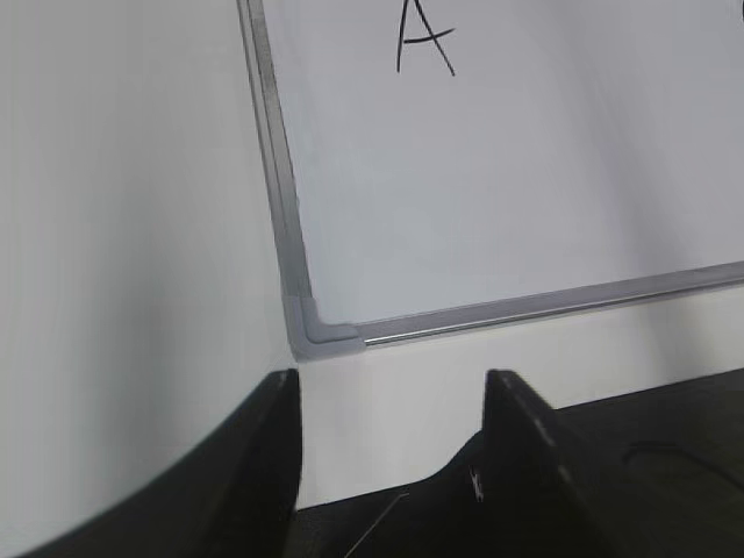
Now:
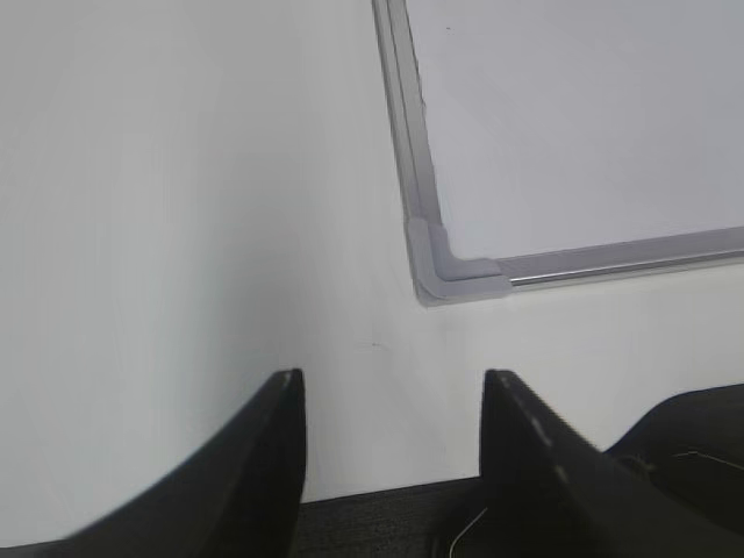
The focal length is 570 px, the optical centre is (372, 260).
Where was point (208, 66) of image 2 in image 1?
[109, 160]
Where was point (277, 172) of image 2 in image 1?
[172, 254]
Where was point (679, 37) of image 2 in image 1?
[491, 148]
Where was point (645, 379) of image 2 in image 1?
[466, 414]
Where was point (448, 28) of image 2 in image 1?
[316, 134]
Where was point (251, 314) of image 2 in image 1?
[150, 378]
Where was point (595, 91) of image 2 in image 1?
[430, 189]
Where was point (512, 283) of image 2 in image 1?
[366, 343]
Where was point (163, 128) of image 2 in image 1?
[67, 215]
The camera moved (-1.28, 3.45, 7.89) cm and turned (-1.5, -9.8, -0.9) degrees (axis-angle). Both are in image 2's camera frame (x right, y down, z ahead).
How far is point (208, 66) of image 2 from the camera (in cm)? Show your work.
Match in image 1: (109, 160)
Lens distortion: small
Without the rotation = (109, 160) rotated by (1.5, 9.8, 0.9) degrees = (220, 148)
Shift in y = 148 − 66 = 82 px
Pixels from centre = 148 − 260 = -112 px
Depth = (focal length × move down − pixels from centre × move ahead) / shift = (570 × 3.45 − (-112) × 7.89) / 82 = (1966.5 − (-883.68)) / 82 = 2850.18 / 82 = 34.8 cm
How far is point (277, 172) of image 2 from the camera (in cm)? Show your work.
Match in image 1: (172, 254)
Lens distortion: small
Without the rotation = (172, 254) rotated by (1.5, 9.8, 0.9) degrees = (276, 237)
Shift in y = 237 − 172 = 65 px
Pixels from centre = 237 − 260 = -23 px
Depth = (focal length × move down − pixels from centre × move ahead) / shift = (570 × 3.45 − (-23) × 7.89) / 65 = (1966.5 − (-181.47)) / 65 = 2147.97 / 65 = 33.0 cm
